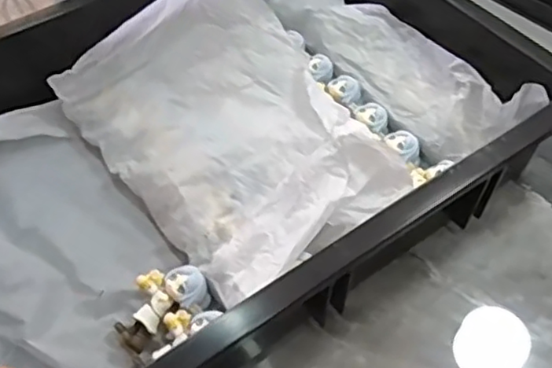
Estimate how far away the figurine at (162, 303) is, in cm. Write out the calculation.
Endpoints: (113, 326), (208, 289)
Physical size ≈ 6.7 cm
Apparent size = sqrt((208 - 113)^2 + (326 - 289)^2) = 102 px
Focal length ≈ 620 px
Depth = focal length * physical size / apparent size = 620 * 6.7 / 102 = 40.7 cm
